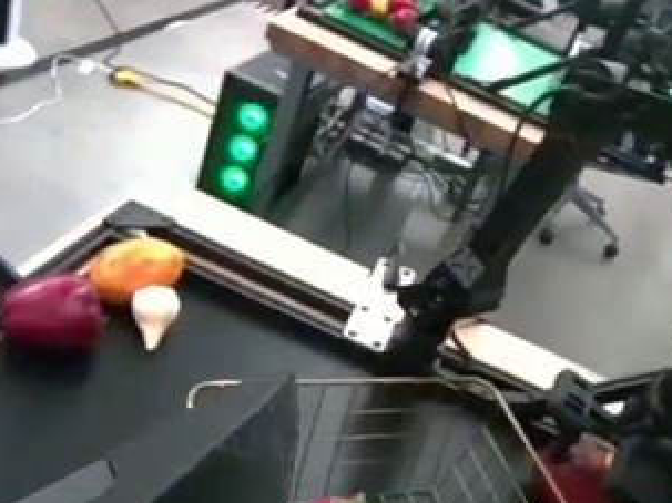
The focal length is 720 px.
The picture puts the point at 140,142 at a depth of 287 centimetres.
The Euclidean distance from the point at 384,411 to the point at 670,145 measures 40 centimetres.
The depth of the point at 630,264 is 333 centimetres.
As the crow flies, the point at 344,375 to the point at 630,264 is 291 centimetres.
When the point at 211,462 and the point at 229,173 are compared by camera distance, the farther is the point at 229,173.
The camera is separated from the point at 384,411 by 76 centimetres.
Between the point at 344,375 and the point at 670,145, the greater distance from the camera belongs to the point at 344,375.
